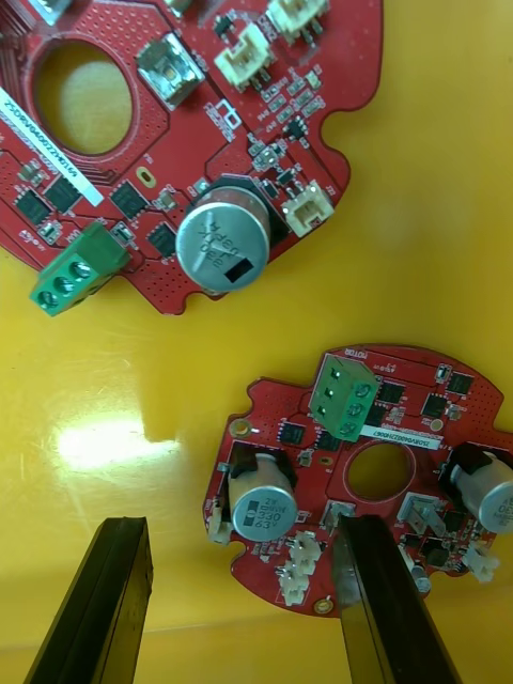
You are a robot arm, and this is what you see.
What is the distance between the spot at pixel column 424, row 198 and the spot at pixel column 254, row 112, measured point to point in m? A rough figure will do.
0.04 m
What is the distance between the spot at pixel column 440, row 506 and the spot at pixel column 442, row 100, measured point to point?
A: 0.04 m
B: 0.03 m
C: 0.11 m
D: 0.07 m
C: 0.11 m
What is the distance between the spot at pixel column 115, row 493 and the spot at pixel column 270, row 250, measured point to point?
A: 0.09 m
B: 0.04 m
C: 0.01 m
D: 0.02 m
A: 0.09 m
Which is farther out, the spot at pixel column 270, row 250 or the spot at pixel column 440, row 506?
A: the spot at pixel column 440, row 506
B: the spot at pixel column 270, row 250
A: the spot at pixel column 440, row 506
Along the viewing direction, how far away is the spot at pixel column 424, row 198?
A: 0.09 m
B: 0.16 m
A: 0.09 m
what is distance of the spot at pixel column 283, row 530 to the camera
A: 0.11 m
B: 0.06 m
C: 0.03 m
D: 0.02 m
A: 0.11 m
